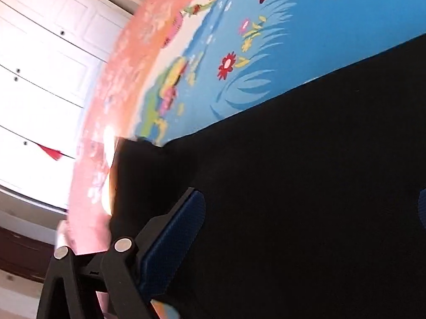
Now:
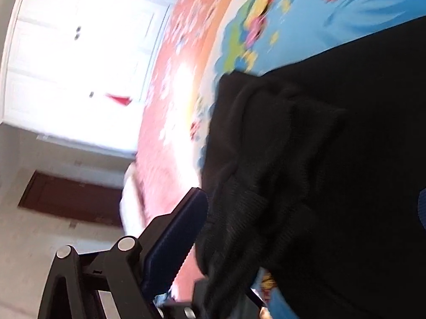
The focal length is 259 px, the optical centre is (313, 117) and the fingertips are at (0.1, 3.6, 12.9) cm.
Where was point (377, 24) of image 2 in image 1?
[249, 102]
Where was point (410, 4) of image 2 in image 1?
[275, 84]
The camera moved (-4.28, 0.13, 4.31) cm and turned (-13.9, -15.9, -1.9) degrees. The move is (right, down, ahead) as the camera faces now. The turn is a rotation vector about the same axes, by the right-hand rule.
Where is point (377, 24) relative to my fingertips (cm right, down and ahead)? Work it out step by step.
Match in image 1: (249, 102)
Lens distortion: too large to triangulate
Depth by eye ≈ 19.4 cm
Right of the camera ≈ 5.1 cm
Down from the camera ≈ -7.5 cm
From the fingertips = (right, down, depth) - fingertips = (5.1, -7.5, 19.4) - (0.1, 3.6, 12.9) = (5.0, -11.1, 6.5) cm
Is that point where the fingertips would close? no
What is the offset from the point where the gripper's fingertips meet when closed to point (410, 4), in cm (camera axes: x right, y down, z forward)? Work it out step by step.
Match in image 1: (275, 84)
Lens distortion: too large to triangulate
Depth by eye ≈ 17.3 cm
Right of the camera ≈ 7.4 cm
Down from the camera ≈ -8.6 cm
From the fingertips = (right, down, depth) - fingertips = (7.4, -8.6, 17.3) - (0.1, 3.6, 12.9) = (7.3, -12.2, 4.4) cm
Is that point where the fingertips would close? no
